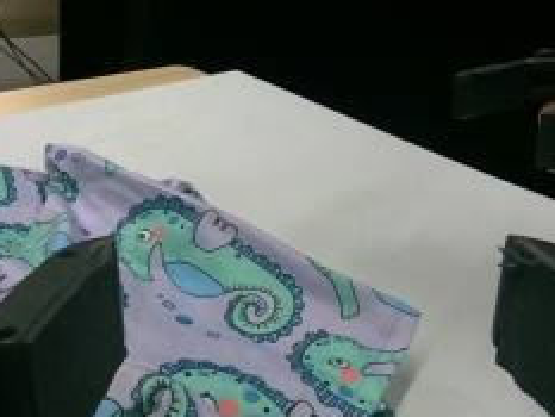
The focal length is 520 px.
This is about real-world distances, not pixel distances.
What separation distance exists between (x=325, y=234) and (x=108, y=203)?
156 mm

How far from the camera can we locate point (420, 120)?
3.380 ft

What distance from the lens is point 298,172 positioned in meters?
0.466

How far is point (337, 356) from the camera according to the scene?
0.246 m

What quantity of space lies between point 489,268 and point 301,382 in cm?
22.8

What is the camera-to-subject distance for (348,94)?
111.5 cm

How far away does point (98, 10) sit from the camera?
1.429 metres

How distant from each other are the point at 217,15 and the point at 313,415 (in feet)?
3.988

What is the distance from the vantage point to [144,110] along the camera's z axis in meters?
0.514

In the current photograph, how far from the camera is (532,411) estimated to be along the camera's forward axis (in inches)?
10.73

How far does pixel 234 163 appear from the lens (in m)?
0.456

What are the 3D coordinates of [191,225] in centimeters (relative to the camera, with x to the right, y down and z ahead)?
(-4.8, 0.9, 28.8)

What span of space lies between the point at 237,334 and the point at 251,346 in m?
0.011

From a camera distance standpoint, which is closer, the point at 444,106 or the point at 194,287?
the point at 194,287

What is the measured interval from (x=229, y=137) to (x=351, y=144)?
0.437 feet

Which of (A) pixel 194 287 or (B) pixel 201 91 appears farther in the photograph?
(B) pixel 201 91

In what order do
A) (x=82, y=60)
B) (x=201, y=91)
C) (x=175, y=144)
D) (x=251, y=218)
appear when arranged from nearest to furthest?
1. (x=251, y=218)
2. (x=175, y=144)
3. (x=201, y=91)
4. (x=82, y=60)

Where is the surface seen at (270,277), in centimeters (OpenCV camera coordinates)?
(-0.4, 3.7, 27.5)

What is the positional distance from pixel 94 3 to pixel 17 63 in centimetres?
46.5

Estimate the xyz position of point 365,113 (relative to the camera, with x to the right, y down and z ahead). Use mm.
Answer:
(185, -200, 1102)

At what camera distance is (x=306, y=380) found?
224 mm

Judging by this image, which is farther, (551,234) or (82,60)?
(82,60)

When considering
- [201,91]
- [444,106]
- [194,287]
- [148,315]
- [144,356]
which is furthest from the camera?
[444,106]
